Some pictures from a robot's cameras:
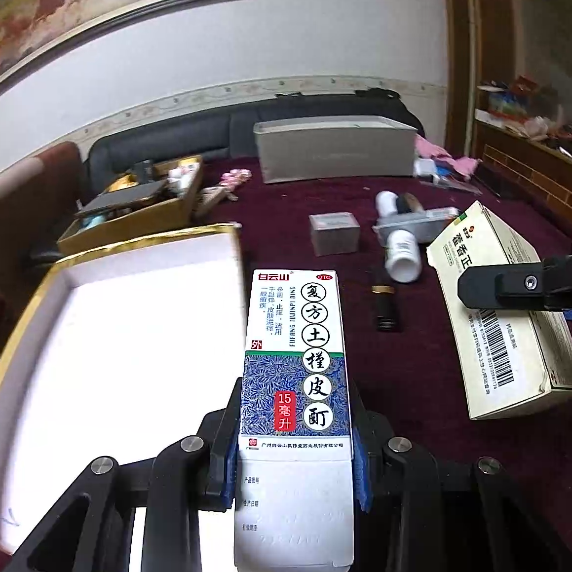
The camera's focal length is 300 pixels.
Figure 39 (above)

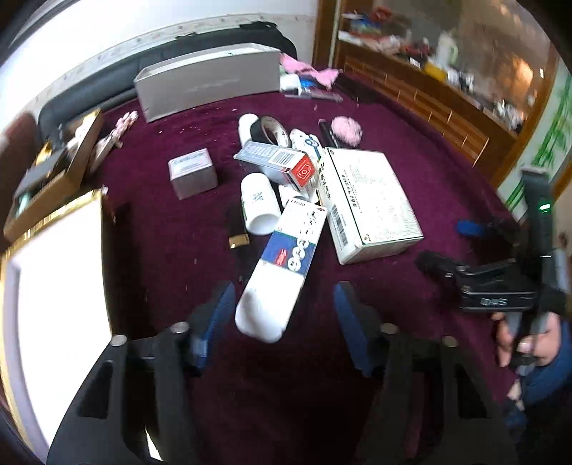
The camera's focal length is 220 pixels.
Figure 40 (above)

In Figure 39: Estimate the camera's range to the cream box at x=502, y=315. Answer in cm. 11.0 cm
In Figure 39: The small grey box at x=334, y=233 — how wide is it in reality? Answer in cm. 5.3 cm
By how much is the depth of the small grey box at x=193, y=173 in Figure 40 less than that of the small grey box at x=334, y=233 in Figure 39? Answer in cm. 10.0 cm
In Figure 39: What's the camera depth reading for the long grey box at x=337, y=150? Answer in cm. 47.2 cm
